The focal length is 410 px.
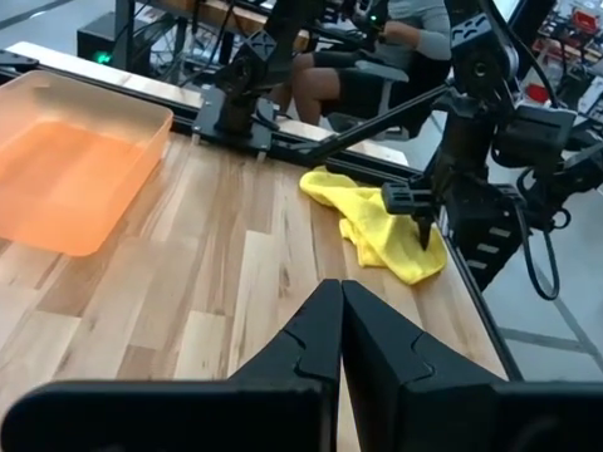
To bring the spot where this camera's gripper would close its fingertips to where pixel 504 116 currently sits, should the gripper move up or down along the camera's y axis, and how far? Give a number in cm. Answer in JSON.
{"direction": "up", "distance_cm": 14.6}

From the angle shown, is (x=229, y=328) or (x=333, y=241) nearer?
(x=229, y=328)

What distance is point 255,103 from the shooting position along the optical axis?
2.168 ft

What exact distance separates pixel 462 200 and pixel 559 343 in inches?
76.69

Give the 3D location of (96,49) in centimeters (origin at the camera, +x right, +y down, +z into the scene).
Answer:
(-96.2, -82.7, 191.7)

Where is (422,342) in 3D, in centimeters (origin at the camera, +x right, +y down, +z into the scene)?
(2.1, 2.0, 6.9)

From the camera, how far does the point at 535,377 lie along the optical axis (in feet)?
5.790

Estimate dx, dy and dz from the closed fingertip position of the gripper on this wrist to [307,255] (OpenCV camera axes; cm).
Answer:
(-0.5, 1.8, 41.1)

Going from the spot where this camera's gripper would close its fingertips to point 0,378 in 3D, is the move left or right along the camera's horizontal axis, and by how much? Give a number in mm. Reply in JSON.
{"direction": "left", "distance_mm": 234}

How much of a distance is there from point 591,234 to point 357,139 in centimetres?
344.6

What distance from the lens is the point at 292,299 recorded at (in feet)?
1.485

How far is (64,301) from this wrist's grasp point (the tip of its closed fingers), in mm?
344

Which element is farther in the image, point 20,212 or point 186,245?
point 186,245

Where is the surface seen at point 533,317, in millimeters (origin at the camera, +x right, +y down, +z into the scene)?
(1230, 484, 2118)

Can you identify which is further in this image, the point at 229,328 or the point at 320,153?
the point at 320,153

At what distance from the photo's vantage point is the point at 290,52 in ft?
2.023

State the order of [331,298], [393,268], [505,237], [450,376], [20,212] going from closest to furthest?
[450,376] < [331,298] < [20,212] < [393,268] < [505,237]

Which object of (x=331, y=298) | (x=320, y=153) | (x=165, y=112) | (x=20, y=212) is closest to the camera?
(x=331, y=298)

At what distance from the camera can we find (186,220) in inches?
19.79

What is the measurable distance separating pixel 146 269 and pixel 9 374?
5.83 inches

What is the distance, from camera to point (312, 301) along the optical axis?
0.089 m

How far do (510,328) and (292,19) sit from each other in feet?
6.344

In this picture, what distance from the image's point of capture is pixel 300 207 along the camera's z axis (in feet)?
1.982

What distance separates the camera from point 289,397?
0.034 metres

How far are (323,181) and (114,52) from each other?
157.4cm

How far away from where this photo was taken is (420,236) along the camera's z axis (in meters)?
0.578

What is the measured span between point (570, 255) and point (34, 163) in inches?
128.09
